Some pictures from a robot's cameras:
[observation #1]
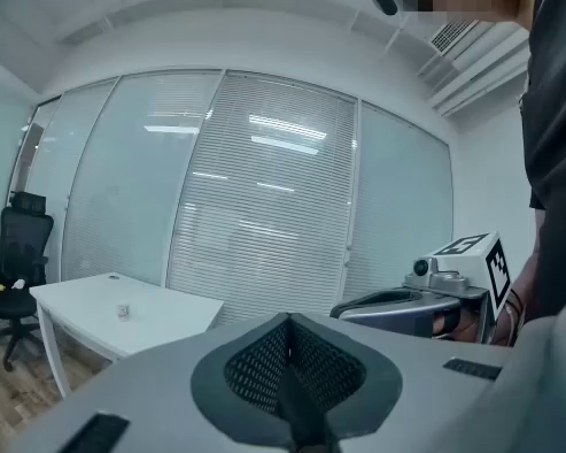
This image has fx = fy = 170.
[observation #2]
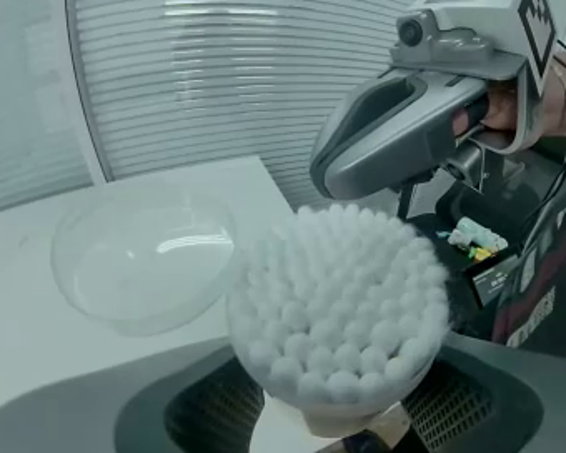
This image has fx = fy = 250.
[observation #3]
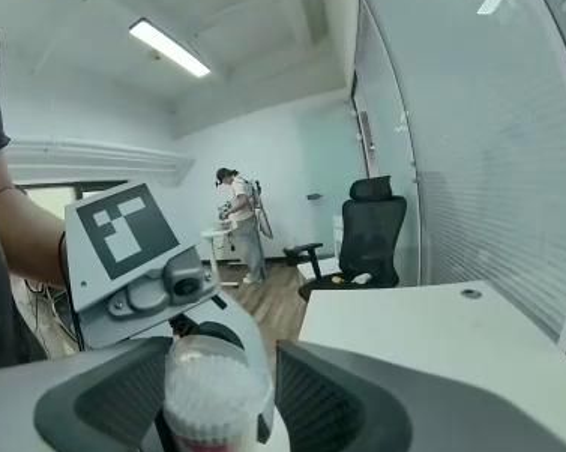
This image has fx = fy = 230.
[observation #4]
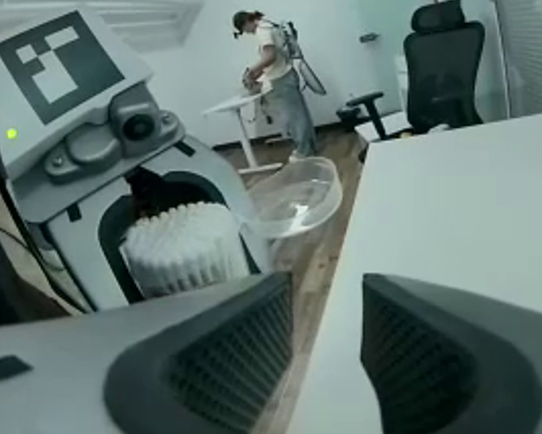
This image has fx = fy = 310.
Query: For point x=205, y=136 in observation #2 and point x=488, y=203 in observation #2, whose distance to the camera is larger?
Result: point x=488, y=203 in observation #2
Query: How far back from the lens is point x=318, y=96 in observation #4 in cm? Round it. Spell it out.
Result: three hundred twenty-six centimetres
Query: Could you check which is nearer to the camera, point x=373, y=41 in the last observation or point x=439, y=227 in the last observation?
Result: point x=439, y=227 in the last observation
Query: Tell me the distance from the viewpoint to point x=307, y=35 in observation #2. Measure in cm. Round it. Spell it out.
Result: fifty-one centimetres
